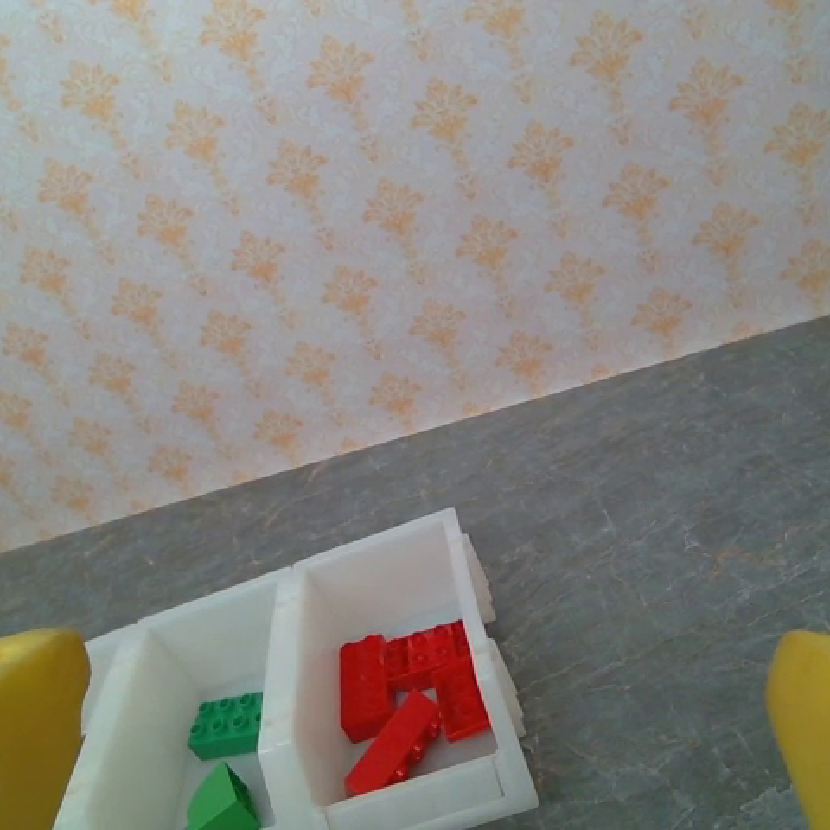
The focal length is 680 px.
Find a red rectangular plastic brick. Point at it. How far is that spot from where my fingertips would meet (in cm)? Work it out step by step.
Where the fingertips would meet: at (431, 664), depth ≈ 9.3 cm
Red rectangular plastic brick: at (400, 744), depth ≈ 37.6 cm
Forward = object depth − fingertip depth = 37.6 − 9.3 = 28.3 cm
Right of the fingertips ≈ -1.7 cm
Down from the fingertips ≈ 15.2 cm
Straight-line distance = √(forward² + right² + down²) = √(28.3² + (-1.7)² + 15.2²) = 32.2 cm
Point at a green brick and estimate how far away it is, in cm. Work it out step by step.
Pixel: (227, 725)
Edges: (221, 698), (231, 754)
Apparent size = √((231 − 221)² + (754 − 698)²) = 57 px
Real size ≈ 3.7 cm
Distance = focal length × real size ÷ apparent size = 680 × 3.7 ÷ 57 = 44.1 cm
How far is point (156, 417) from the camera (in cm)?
75.8
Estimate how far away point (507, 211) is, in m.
0.627
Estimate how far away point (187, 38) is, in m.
0.566
